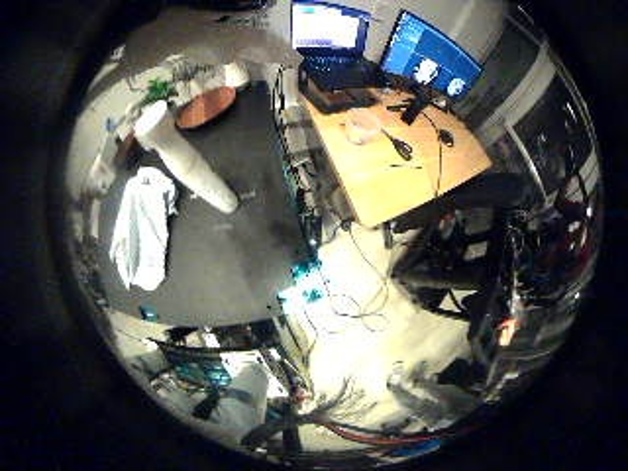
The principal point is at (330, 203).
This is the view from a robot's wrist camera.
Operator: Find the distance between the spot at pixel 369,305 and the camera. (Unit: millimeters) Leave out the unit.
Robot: 940
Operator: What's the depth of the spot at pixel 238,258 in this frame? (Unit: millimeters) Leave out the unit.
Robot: 268
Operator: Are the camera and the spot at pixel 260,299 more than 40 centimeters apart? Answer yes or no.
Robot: no
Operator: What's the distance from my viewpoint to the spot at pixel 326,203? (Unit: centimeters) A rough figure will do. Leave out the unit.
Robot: 121
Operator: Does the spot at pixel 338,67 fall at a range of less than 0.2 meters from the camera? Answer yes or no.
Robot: no
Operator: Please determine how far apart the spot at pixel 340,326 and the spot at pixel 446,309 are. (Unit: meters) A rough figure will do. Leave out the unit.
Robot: 1.07
